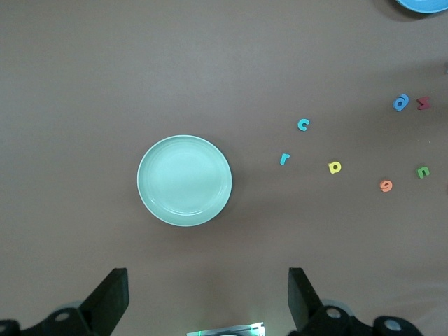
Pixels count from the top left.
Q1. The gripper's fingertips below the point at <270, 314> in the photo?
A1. no

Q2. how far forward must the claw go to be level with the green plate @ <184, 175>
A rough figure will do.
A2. 0.42 meters

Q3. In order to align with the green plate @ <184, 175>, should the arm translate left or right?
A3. left

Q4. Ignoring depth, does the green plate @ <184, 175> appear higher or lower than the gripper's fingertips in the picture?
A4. higher

